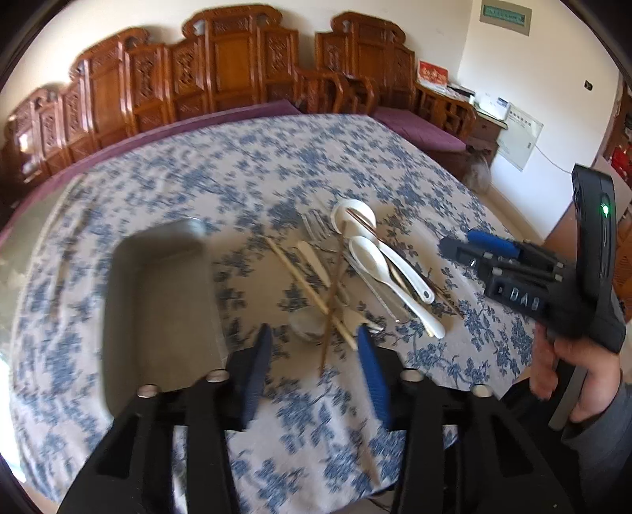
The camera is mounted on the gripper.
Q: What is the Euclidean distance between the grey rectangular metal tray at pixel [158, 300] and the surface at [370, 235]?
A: The real-world distance between the grey rectangular metal tray at pixel [158, 300] and the surface at [370, 235] is approximately 27.5 cm.
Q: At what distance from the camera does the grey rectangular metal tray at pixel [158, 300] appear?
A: The estimated depth of the grey rectangular metal tray at pixel [158, 300] from the camera is 23.6 cm.
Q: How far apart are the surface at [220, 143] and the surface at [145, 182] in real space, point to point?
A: The distance separating the surface at [220, 143] and the surface at [145, 182] is roughly 20.1 cm.
